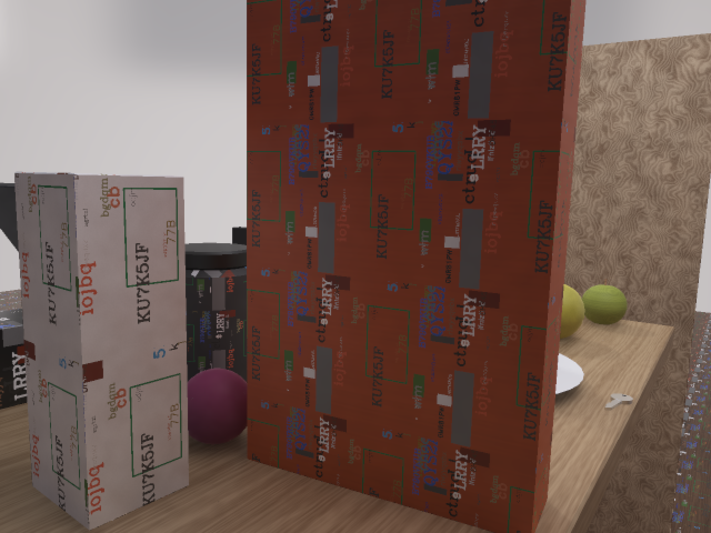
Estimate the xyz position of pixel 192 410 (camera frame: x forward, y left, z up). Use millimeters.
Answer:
(423, 118, -104)

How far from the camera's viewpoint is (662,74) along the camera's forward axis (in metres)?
1.097

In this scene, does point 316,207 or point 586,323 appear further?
point 586,323

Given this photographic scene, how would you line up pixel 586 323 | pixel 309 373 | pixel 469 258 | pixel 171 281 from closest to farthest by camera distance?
pixel 469 258 → pixel 171 281 → pixel 309 373 → pixel 586 323

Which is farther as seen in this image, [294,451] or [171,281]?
[294,451]

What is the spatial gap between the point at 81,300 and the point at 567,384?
1.441ft

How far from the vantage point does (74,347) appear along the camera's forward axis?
1.060ft

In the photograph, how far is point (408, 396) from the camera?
358mm

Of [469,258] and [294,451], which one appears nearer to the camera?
[469,258]

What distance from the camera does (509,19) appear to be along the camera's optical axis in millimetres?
305

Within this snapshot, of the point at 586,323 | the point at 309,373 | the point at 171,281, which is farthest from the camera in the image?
the point at 586,323

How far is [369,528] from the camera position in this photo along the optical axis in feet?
1.130

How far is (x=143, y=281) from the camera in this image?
0.343 metres

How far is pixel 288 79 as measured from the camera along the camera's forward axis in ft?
1.218

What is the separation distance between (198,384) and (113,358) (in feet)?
0.346

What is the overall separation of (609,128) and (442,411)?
0.993 meters

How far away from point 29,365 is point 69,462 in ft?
0.222

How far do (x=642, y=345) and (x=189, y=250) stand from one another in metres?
0.593

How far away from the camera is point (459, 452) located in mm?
346

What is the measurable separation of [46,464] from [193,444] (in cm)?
10.9

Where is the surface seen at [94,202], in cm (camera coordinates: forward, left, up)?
(31.5, 14.0, 3.4)

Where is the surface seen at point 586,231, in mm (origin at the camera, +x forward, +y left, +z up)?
(1202, -473, 72)

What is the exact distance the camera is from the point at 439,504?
1.170 feet
